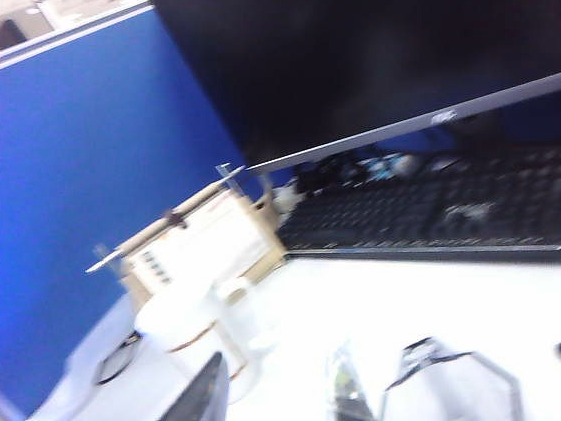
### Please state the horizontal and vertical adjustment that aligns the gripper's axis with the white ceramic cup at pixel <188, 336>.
0.122 m to the left; 0.278 m down

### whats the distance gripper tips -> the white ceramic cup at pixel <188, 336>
0.382 m

